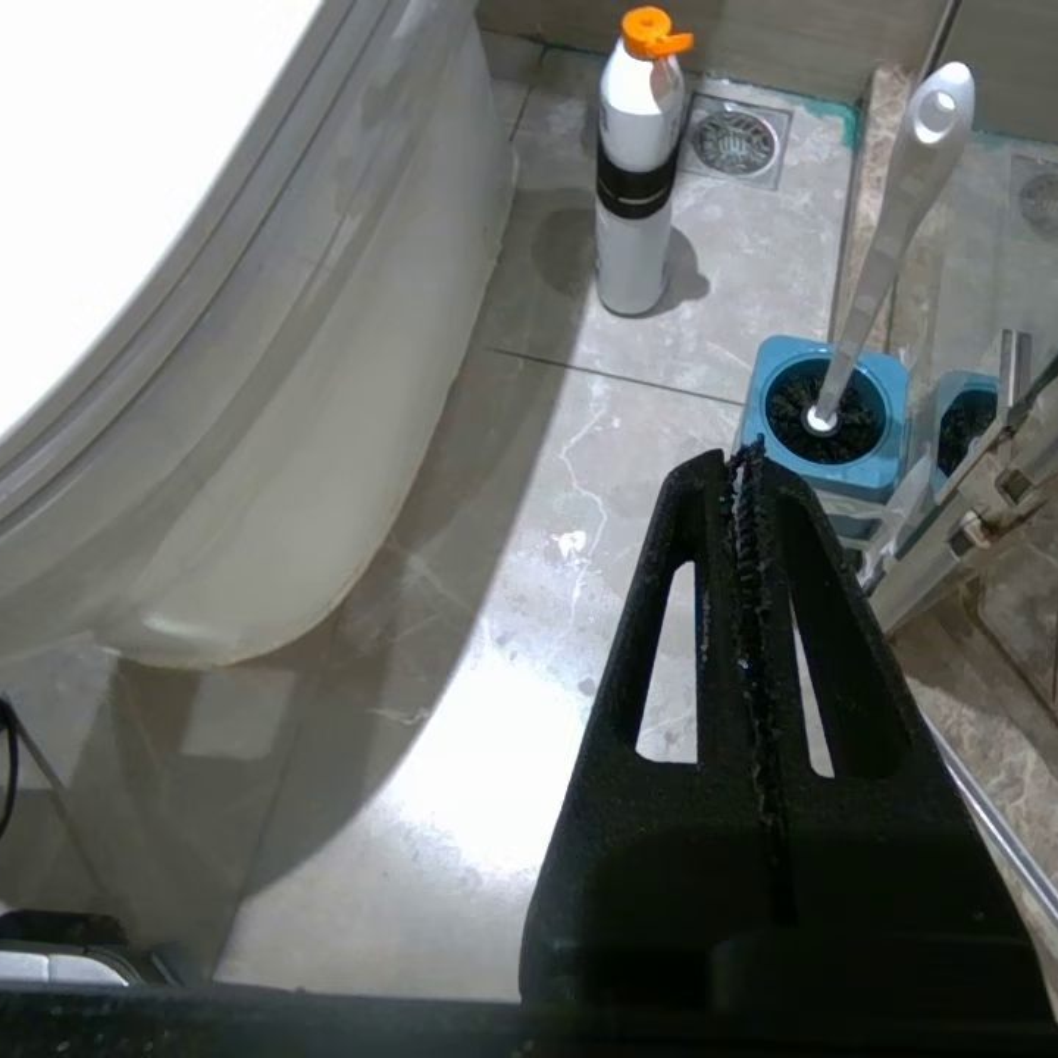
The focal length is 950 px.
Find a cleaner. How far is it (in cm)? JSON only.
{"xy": [637, 177], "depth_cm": 65.2}
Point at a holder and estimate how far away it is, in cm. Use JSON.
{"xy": [832, 418], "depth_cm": 58.3}
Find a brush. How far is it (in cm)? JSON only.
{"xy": [892, 222], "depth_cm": 40.4}
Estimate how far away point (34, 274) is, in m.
0.301
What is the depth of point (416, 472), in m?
0.733
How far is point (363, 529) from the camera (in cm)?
67.4
